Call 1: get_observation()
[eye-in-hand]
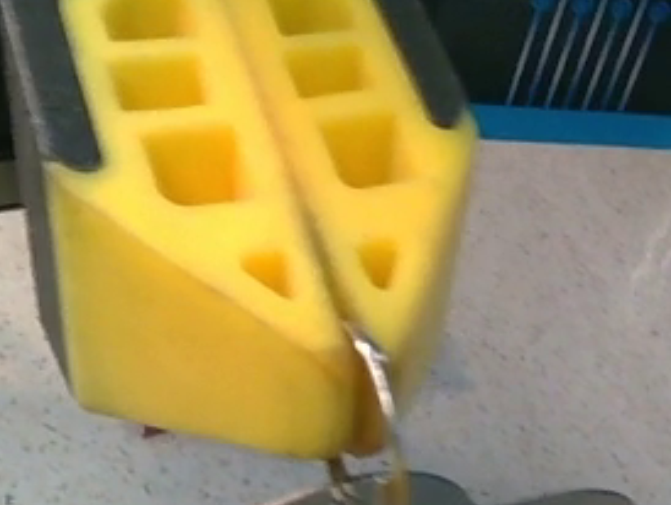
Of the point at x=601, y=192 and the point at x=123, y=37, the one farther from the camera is the point at x=601, y=192.
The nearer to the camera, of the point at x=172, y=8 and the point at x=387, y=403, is the point at x=387, y=403.
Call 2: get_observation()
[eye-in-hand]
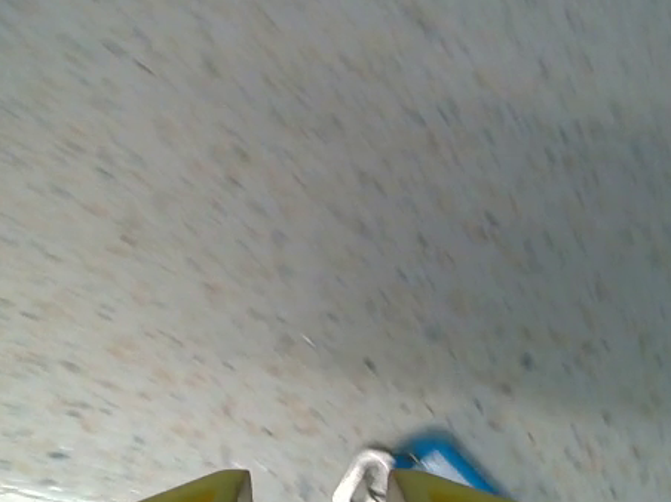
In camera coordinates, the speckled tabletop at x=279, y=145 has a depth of 179 millimetres.
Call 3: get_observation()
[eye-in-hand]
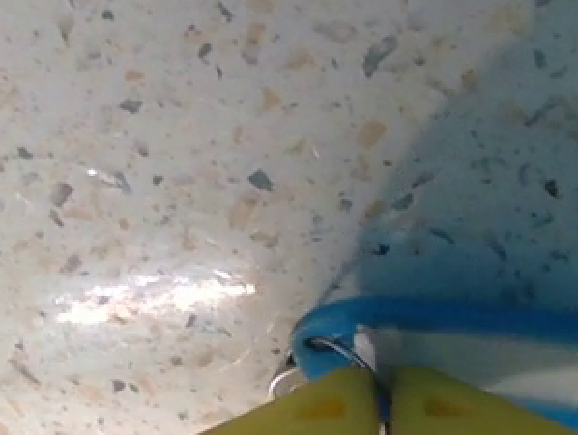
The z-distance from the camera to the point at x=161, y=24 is 86 millimetres.
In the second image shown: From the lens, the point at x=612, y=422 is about 170 millimetres away.
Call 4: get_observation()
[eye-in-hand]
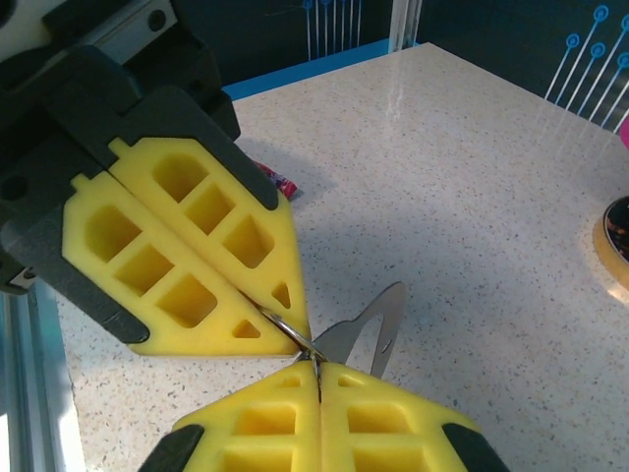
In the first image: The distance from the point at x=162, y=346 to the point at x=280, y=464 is 353 millimetres.
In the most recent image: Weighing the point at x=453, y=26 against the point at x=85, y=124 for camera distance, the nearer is the point at x=85, y=124.
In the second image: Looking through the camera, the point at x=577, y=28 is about 178 millimetres away.
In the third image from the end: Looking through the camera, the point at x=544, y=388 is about 171 millimetres away.
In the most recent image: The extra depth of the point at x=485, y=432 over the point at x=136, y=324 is 194 millimetres.
